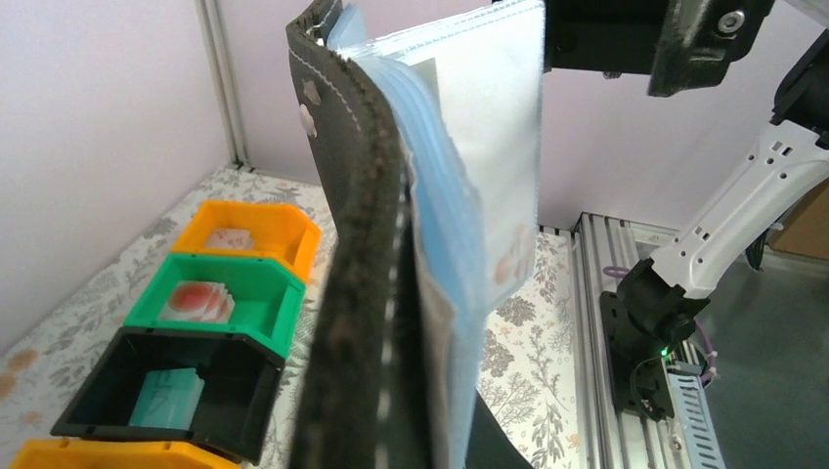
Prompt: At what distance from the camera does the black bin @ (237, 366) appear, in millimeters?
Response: 499 millimeters.

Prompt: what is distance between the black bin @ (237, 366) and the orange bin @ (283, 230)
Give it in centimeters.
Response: 24 centimeters.

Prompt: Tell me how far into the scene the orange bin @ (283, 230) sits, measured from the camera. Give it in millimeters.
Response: 680 millimeters.

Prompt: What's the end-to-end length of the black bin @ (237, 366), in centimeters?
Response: 18 centimeters.

